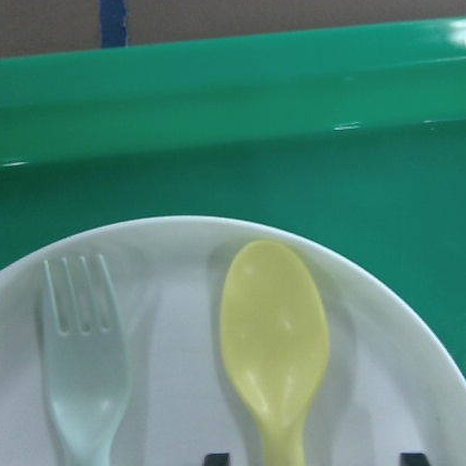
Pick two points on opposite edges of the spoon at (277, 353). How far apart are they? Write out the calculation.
Physical size ≈ 3.2 cm
Edge pixels: (222, 353), (328, 353)
Size in pixels = 328 - 222 = 106 px
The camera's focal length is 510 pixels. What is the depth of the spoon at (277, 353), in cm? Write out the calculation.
Depth = focal length · physical size / size in pixels = 510 · 3.2 / 106 = 15.4 cm
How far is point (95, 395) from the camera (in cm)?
15.5
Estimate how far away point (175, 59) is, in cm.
14.3
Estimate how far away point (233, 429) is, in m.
0.163
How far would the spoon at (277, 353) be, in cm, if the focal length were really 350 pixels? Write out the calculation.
Depth = focal length · physical size / size in pixels = 350 · 3.2 / 106 = 10.6 cm
